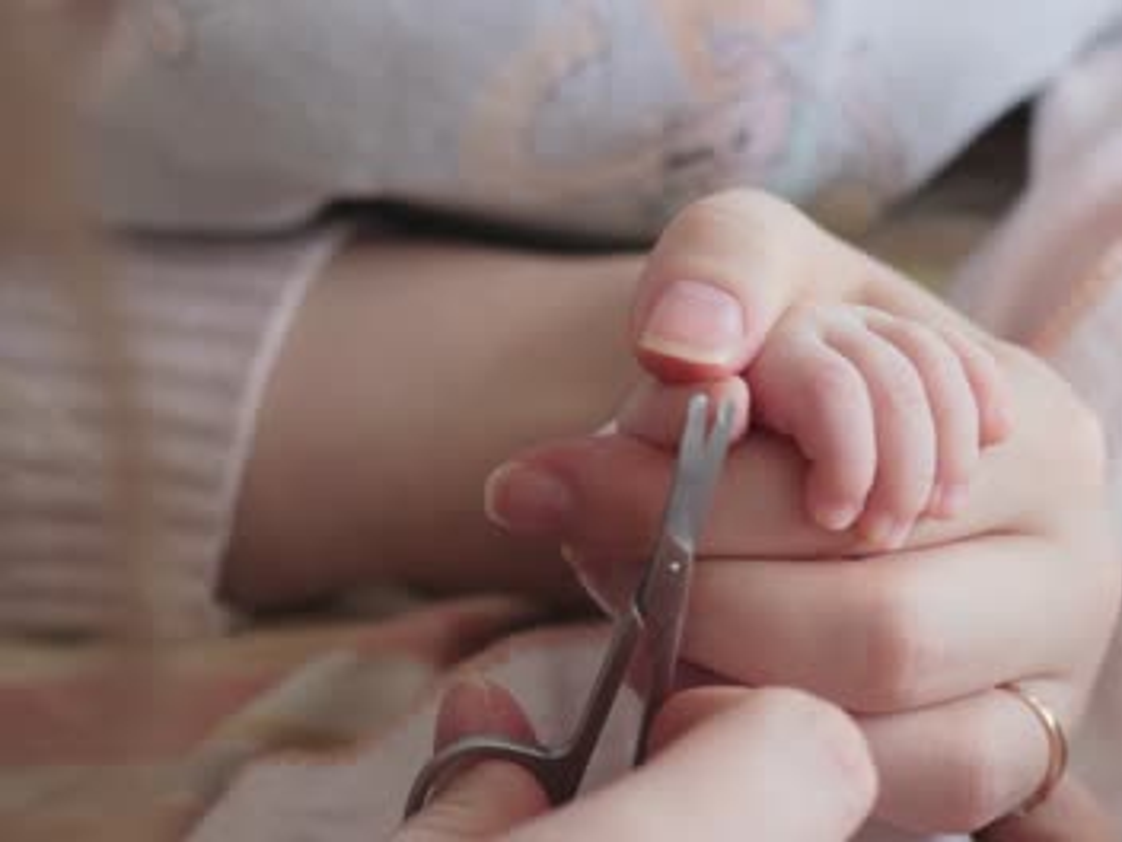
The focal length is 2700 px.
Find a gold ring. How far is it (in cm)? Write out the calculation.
Location: (1050, 747)
Edge pixels: (1040, 700), (1043, 802)
Apparent size = √((1043 - 1040)² + (802 - 700)²) = 102 px
True size ≈ 1.6 cm
Depth = focal length × true size / apparent size = 2700 × 1.6 / 102 = 42.4 cm
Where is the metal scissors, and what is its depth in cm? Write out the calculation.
Location: (629, 633)
Edge pixels: (406, 818), (731, 406)
Apparent size = √((731 - 406)² + (818 - 406)²) = 525 px
True size ≈ 7.5 cm
Depth = focal length × true size / apparent size = 2700 × 7.5 / 525 = 38.6 cm
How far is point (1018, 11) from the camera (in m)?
0.56
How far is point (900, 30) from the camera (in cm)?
54.2
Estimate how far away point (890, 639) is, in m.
0.40
